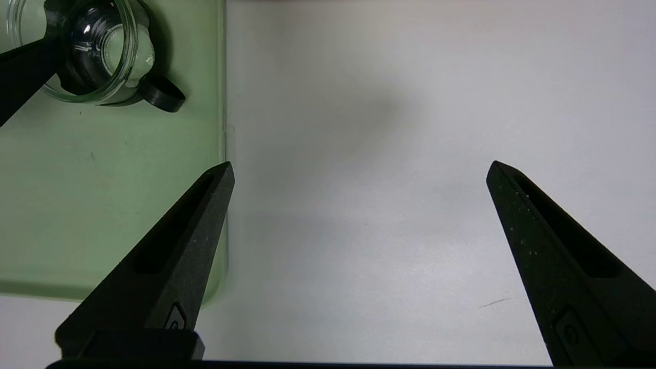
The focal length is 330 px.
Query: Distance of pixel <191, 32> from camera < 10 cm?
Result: No.
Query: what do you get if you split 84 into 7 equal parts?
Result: each part is 12.
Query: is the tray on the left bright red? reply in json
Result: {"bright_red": false, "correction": "the tray is pale green"}
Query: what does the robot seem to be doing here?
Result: probably handling the glass container or the black thing in it
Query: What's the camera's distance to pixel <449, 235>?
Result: Approximately 24 cm.
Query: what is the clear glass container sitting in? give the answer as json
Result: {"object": "clear glass container", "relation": "in", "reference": "tray"}
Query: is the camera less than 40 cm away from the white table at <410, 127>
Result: Yes.
